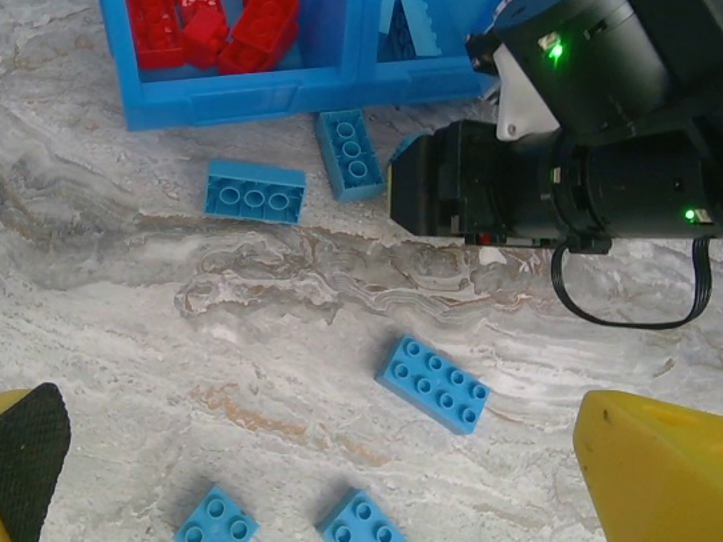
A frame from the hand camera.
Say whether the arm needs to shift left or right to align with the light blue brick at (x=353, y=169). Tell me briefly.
Should be right.
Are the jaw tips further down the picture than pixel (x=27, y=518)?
No.
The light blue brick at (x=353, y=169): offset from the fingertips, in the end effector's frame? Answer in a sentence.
Move 3 cm right, 5 cm down and 28 cm forward.
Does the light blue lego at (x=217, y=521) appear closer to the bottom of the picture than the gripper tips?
Yes.
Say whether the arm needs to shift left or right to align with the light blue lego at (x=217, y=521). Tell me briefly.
Should be left.
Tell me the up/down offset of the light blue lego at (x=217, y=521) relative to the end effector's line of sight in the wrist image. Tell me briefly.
Approximately 18 cm down.
